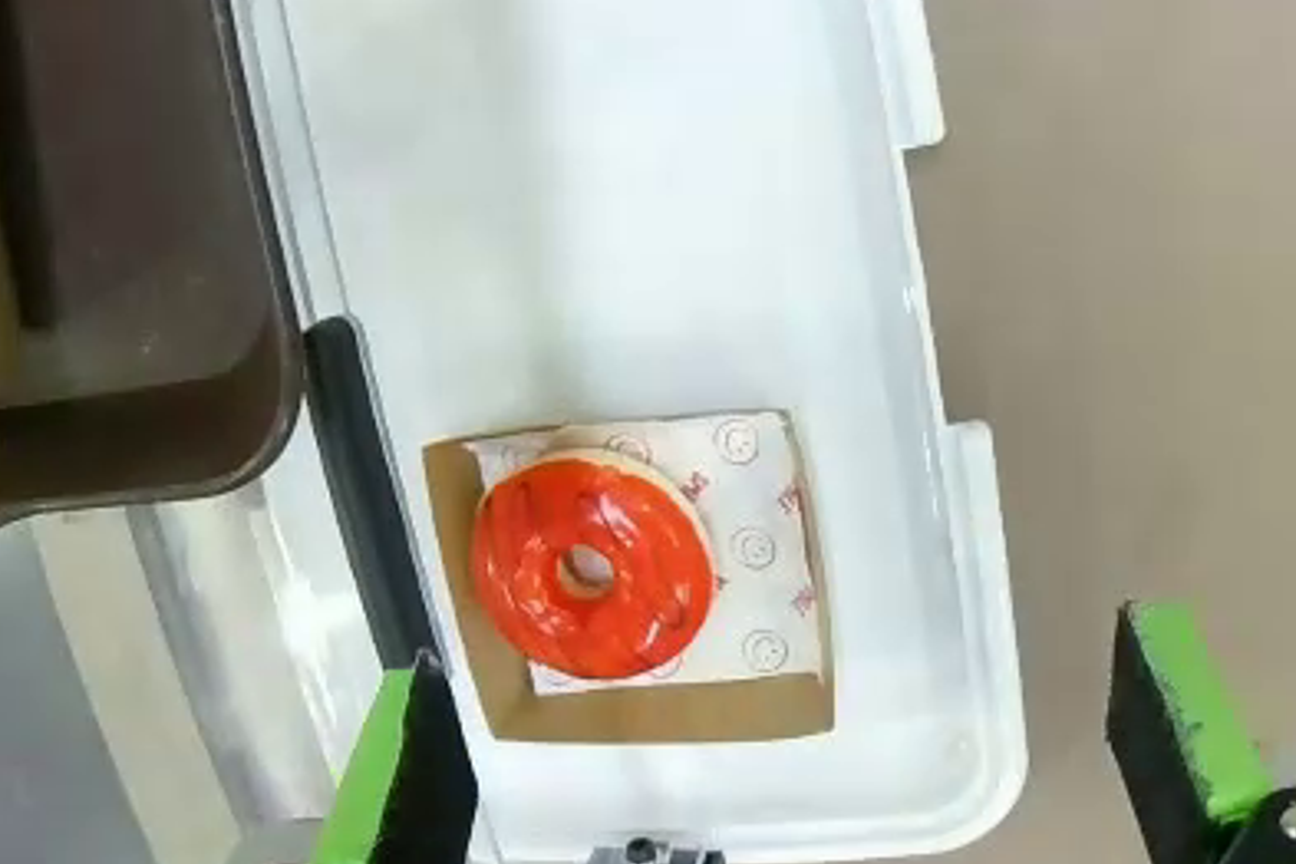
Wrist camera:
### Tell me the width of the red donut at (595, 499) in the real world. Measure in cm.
Close to 8.6 centimeters.

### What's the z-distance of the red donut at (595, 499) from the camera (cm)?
41.7 centimeters.

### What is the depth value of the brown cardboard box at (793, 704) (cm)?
Roughly 43.4 centimeters from the viewpoint.

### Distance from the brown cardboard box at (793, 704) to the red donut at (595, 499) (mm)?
Close to 110 millimeters.

